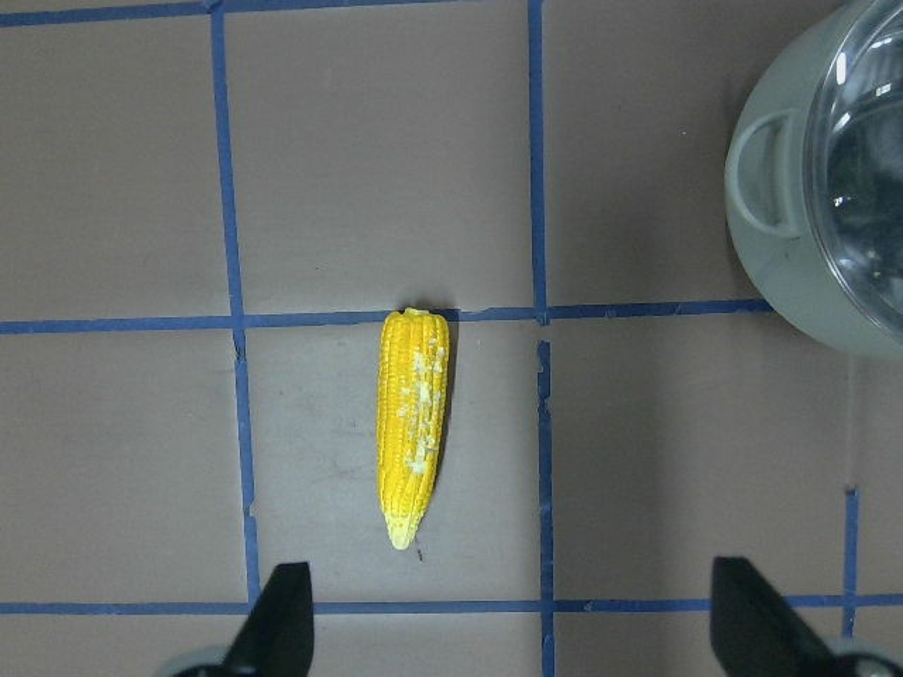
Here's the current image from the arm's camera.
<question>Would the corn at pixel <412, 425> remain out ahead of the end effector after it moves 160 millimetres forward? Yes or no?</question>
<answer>Yes.</answer>
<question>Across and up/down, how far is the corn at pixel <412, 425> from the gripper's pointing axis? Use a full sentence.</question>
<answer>To line the gripper up with the corn at pixel <412, 425> in its own frame, it should move 45 millimetres left and 38 millimetres down.</answer>
